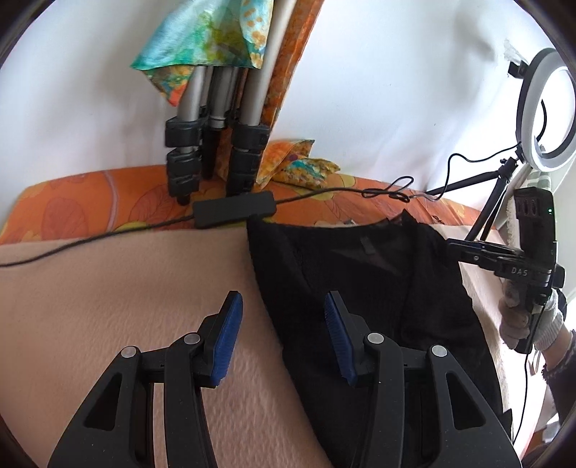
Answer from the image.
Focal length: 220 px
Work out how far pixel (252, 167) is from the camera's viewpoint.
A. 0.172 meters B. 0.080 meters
A. 0.172 meters
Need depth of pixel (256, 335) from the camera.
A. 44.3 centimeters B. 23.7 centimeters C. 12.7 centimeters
C. 12.7 centimeters
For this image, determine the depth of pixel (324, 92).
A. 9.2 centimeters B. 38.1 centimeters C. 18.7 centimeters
C. 18.7 centimeters
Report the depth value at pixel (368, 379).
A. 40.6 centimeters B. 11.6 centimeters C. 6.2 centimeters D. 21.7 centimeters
C. 6.2 centimeters
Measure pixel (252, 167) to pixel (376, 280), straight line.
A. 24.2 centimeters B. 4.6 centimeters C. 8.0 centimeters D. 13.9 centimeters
D. 13.9 centimeters
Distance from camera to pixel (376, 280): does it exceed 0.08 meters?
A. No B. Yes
B. Yes
